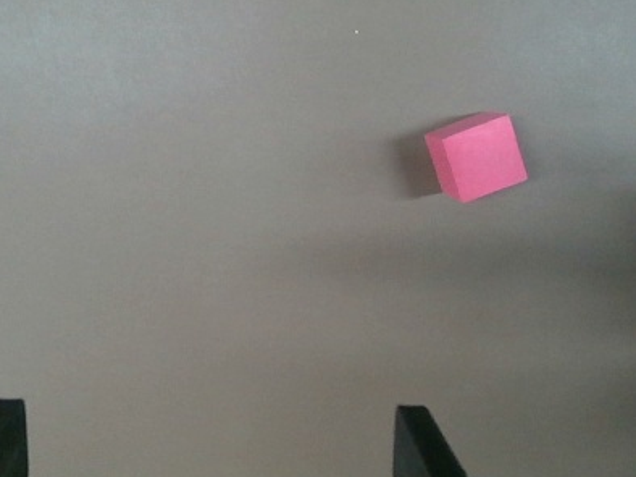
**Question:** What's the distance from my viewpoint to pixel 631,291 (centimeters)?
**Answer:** 64.9 centimeters

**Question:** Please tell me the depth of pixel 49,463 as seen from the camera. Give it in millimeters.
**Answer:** 650 millimeters

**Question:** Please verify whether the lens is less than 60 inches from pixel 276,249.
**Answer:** yes

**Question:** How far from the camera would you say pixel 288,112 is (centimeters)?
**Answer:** 58.4 centimeters

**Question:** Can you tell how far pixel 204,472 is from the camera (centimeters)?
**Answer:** 66.4 centimeters

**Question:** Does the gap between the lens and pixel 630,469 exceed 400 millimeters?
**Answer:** yes

